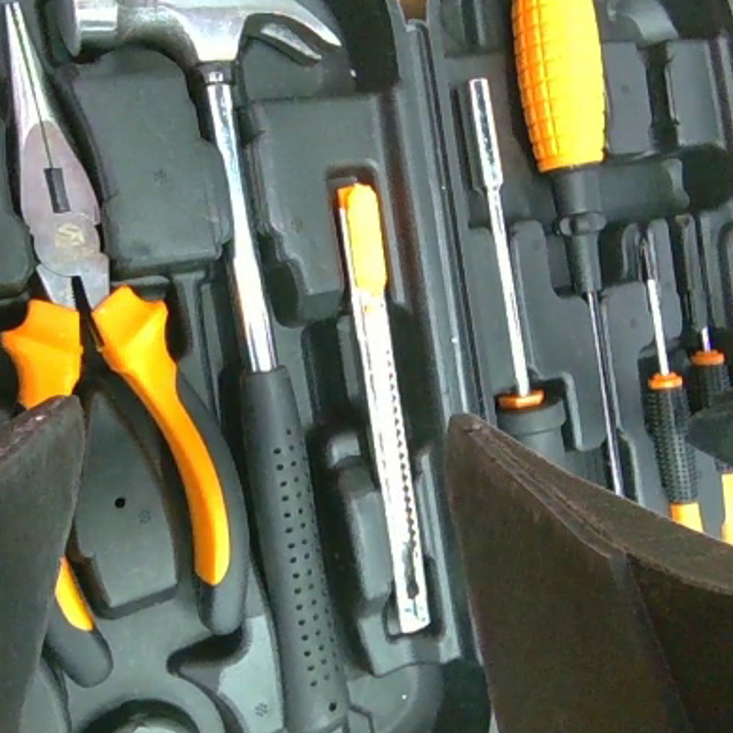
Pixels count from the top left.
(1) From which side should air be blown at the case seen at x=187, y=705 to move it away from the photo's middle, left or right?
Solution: right
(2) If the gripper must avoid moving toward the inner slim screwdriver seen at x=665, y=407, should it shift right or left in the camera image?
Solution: left
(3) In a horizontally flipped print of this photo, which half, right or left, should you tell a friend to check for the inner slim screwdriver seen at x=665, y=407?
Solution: left
